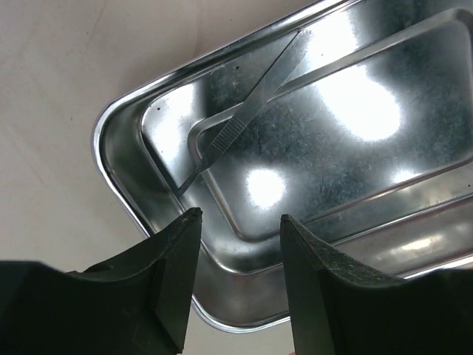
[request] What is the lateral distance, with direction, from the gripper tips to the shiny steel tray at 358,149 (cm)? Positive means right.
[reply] 7.3
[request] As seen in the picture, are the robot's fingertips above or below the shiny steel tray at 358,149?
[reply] below
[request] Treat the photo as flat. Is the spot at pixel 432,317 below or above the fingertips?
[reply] below
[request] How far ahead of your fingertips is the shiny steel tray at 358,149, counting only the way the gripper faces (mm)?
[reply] 50
